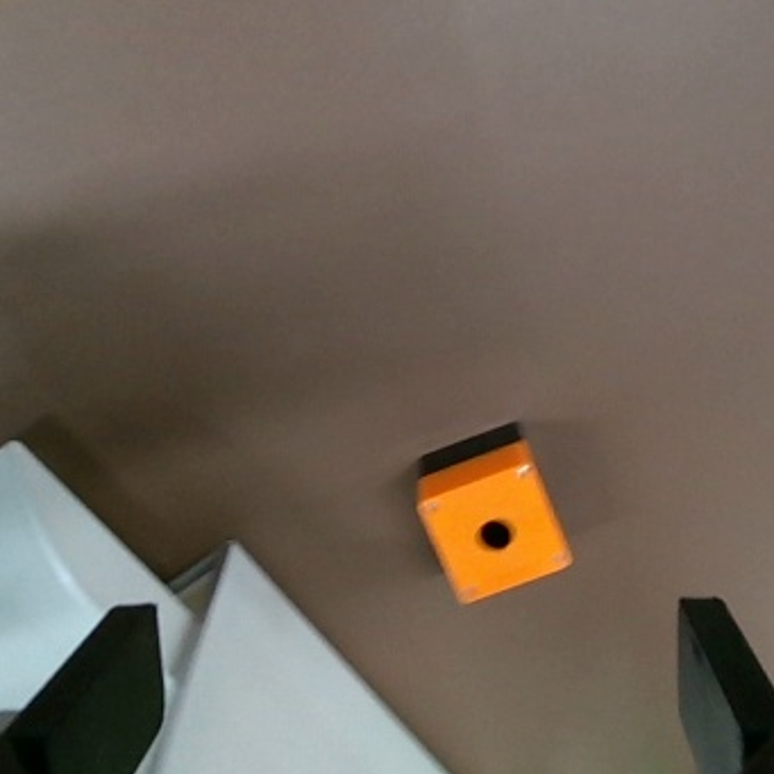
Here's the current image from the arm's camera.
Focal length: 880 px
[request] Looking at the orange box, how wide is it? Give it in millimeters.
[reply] About 76 millimeters.
